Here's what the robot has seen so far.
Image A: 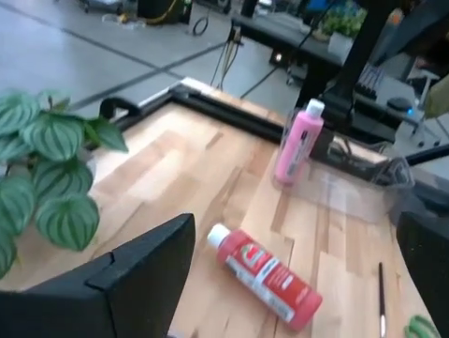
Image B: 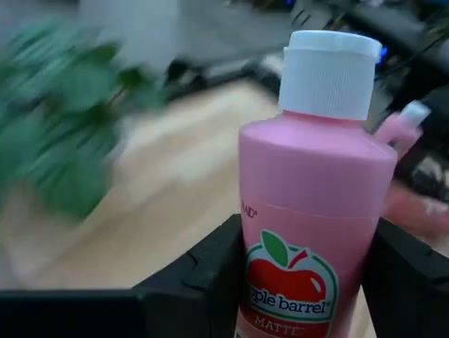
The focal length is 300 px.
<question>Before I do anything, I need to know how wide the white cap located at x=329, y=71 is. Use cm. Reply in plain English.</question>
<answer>The white cap located at x=329, y=71 has a width of 2.5cm.</answer>
